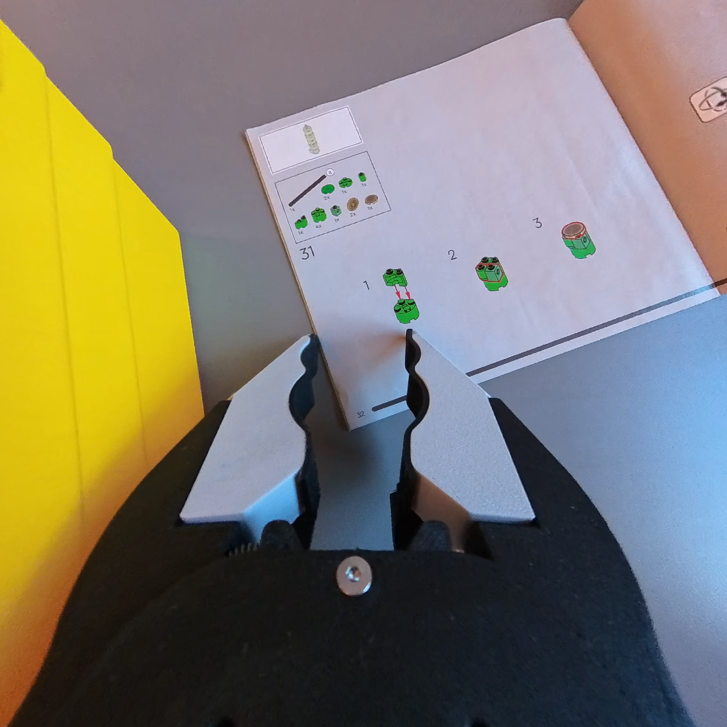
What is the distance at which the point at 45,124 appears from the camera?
0.087 metres

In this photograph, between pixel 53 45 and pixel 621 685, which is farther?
pixel 53 45

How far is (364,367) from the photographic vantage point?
0.154 metres

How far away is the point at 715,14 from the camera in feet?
0.466

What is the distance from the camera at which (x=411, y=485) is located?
72mm

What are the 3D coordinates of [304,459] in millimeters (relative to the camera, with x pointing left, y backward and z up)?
(14, -75, -23)

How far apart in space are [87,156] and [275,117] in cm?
10.9

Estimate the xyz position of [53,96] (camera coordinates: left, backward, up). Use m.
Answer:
(0.094, -0.093, 0.081)

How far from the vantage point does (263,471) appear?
72mm

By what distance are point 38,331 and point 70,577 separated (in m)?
0.056

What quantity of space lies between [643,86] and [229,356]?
0.836ft

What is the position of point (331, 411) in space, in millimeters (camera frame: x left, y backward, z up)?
(16, -152, -24)

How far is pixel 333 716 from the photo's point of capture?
3.8cm

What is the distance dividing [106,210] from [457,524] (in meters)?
0.147

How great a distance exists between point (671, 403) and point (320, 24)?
0.282 meters

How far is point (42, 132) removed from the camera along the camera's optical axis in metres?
0.086

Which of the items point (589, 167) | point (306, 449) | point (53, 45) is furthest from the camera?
point (53, 45)

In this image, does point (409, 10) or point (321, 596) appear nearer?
point (321, 596)

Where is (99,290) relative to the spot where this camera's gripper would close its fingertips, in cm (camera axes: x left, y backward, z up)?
(8.2, 5.8, 0.9)

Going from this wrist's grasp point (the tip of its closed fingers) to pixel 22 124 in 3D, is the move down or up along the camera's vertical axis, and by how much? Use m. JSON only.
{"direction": "up", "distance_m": 0.048}

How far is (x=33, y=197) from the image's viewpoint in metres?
0.078

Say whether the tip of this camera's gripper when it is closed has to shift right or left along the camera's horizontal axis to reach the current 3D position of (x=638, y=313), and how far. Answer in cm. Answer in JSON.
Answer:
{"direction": "right", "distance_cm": 13.7}

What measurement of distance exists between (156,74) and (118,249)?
0.152 meters

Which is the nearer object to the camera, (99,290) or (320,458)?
(99,290)

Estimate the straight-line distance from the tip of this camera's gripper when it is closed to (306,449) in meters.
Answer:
0.085

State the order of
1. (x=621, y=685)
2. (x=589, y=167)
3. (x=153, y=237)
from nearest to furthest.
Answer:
1. (x=621, y=685)
2. (x=153, y=237)
3. (x=589, y=167)

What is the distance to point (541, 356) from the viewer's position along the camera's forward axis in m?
0.151
